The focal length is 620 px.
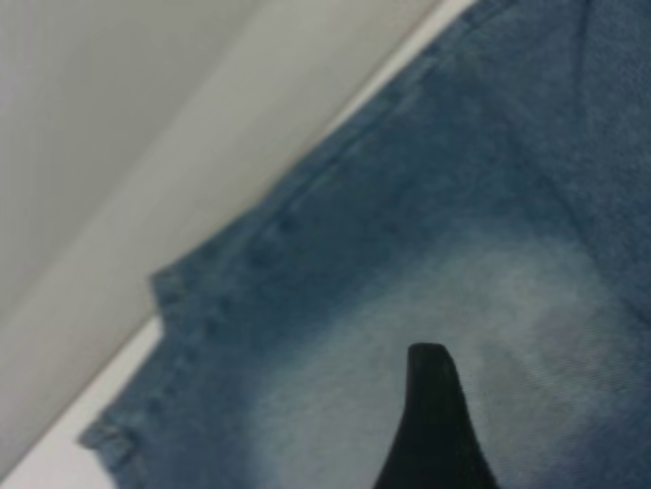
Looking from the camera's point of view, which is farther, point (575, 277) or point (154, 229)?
point (154, 229)

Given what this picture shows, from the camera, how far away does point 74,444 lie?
0.35 metres

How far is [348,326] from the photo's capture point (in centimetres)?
29.3

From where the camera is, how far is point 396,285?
0.940 ft

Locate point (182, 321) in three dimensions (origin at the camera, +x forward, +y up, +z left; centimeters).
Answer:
(33.0, -3.7, 7.9)

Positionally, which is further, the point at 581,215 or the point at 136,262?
the point at 136,262

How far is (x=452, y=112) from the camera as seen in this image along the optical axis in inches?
11.39

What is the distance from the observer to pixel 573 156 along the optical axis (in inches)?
10.41

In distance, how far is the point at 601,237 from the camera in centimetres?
25.4

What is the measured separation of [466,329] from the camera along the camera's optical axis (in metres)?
0.27

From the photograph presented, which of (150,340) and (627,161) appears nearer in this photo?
(627,161)

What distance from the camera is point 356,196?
30.1 cm

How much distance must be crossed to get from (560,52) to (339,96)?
106 mm

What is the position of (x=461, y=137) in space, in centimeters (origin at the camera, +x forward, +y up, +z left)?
(28.6, 5.2, -5.9)

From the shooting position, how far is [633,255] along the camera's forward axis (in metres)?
0.25

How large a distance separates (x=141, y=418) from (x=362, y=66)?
0.22m

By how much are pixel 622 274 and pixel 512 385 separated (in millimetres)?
62

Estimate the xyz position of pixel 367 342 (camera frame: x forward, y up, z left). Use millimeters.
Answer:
(288, -42, -17)

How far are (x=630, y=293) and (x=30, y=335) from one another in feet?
1.07

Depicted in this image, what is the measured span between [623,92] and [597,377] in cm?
11.7
